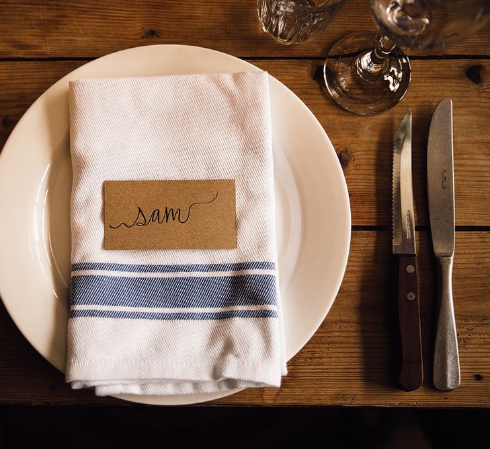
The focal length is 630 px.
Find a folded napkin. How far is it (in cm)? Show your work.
Pixel: (173, 287)
Opposite edges: (171, 77), (176, 392)
Size in the image = sqrt((176 - 171)^2 + (392 - 77)^2) = 315 px
Real size: about 23.1 cm
Distance from the camera = focal length * real size / size in the image = 630 * 23.1 / 315 = 46.2 cm
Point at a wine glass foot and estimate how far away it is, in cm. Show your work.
Pixel: (365, 75)
Opposite edges: (325, 59), (406, 91)
Size in the image = sqrt((406 - 325)^2 + (91 - 59)^2) = 87 px
Real size: about 7.4 cm
Distance from the camera = focal length * real size / size in the image = 630 * 7.4 / 87 = 53.6 cm
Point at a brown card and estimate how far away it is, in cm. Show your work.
Pixel: (169, 214)
Opposite edges: (105, 215), (235, 213)
Size in the image = sqrt((235 - 105)^2 + (215 - 213)^2) = 130 px
Real size: about 9.6 cm
Distance from the camera = focal length * real size / size in the image = 630 * 9.6 / 130 = 46.5 cm
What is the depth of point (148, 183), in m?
0.468
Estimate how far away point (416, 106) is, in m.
0.535
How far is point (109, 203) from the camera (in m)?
0.465
